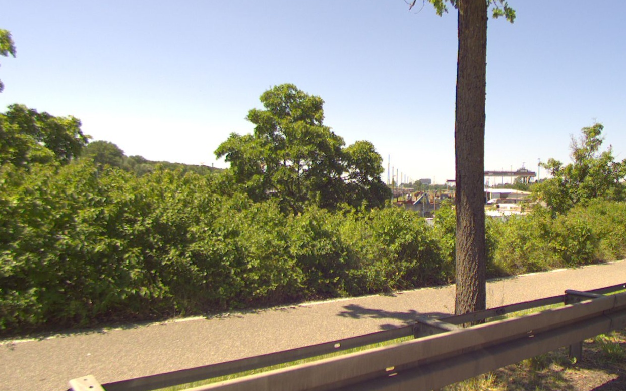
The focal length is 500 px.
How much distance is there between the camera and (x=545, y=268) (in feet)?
34.9

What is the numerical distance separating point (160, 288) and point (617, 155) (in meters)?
19.2

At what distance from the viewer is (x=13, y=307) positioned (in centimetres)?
515

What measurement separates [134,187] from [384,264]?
373cm

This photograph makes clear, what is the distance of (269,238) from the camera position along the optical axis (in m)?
6.91

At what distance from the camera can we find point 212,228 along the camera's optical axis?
675 centimetres

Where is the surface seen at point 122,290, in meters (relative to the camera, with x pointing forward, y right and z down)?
(5.53, -2.01, 0.98)

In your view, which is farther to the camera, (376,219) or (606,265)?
(606,265)

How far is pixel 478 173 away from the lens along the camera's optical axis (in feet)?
13.9

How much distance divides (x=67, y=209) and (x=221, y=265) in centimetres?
178

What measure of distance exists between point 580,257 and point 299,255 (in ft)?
27.3

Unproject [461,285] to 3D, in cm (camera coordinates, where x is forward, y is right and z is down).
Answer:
(824, 253, 147)

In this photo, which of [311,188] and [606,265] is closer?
[606,265]

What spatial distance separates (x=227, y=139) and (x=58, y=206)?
8454 mm

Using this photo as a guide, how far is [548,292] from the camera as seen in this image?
788 centimetres

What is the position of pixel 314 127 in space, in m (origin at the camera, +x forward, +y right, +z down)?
(13.18, 0.06, -1.71)

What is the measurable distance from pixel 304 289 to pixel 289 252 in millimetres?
554

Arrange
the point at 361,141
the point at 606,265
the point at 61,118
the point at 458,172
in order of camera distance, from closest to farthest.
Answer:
the point at 458,172, the point at 61,118, the point at 606,265, the point at 361,141

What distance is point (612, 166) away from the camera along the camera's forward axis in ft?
64.8

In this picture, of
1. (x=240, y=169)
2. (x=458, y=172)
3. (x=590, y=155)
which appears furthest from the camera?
(x=590, y=155)

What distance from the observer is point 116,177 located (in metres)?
6.30

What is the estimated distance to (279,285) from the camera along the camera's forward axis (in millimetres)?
6750
